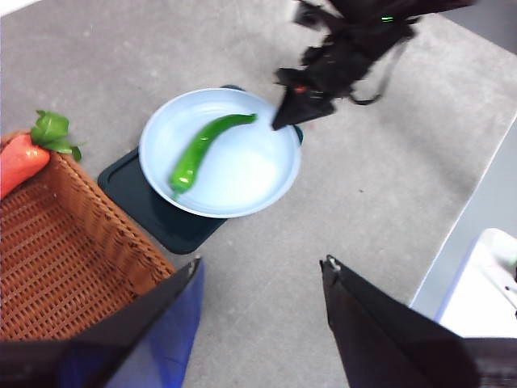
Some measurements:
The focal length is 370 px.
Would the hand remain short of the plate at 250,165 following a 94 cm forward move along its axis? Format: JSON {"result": false}
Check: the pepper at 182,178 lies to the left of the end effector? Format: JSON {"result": true}
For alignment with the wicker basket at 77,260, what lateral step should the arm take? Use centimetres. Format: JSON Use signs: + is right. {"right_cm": -20.6}
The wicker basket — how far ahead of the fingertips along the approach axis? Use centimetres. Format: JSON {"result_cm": 24.1}
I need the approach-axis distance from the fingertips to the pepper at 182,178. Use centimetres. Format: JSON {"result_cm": 32.0}
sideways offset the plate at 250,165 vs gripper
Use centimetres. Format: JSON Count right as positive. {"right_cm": -1.9}
